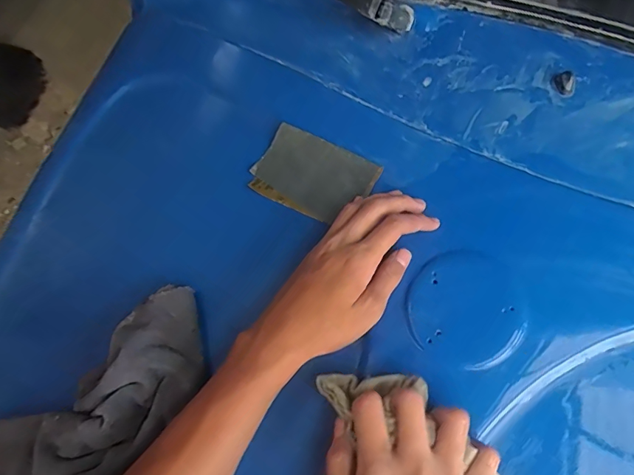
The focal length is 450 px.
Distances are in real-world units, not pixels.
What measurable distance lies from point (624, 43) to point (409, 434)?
388 millimetres

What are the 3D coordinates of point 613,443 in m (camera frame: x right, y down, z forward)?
(0.214, 0.149, 0.291)

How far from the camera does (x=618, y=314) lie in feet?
1.02

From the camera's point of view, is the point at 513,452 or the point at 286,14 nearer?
the point at 513,452

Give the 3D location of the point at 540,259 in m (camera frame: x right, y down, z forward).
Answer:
(0.178, 0.018, 0.334)

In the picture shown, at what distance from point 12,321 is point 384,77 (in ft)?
1.69

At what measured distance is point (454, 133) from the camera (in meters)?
0.39

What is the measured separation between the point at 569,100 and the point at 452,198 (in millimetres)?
138

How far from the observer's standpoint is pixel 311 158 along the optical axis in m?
0.42

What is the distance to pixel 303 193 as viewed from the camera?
0.42m

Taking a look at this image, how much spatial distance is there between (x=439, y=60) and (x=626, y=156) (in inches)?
7.43

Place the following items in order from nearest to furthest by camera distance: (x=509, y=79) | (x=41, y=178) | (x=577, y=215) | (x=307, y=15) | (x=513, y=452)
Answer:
(x=513, y=452)
(x=577, y=215)
(x=509, y=79)
(x=307, y=15)
(x=41, y=178)

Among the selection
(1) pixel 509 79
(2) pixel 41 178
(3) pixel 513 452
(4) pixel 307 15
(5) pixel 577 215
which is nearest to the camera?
(3) pixel 513 452

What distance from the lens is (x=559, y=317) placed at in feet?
1.05

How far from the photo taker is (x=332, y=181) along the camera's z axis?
0.41m

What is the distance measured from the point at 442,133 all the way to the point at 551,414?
251 millimetres

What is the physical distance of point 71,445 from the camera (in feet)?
1.25

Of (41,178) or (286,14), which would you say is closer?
(286,14)

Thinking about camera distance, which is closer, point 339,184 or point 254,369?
point 254,369

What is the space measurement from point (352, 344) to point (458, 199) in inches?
5.93

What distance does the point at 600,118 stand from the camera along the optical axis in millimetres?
361

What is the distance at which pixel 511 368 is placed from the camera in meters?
0.32

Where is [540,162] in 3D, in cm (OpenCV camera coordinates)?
(19.3, -6.5, 36.5)
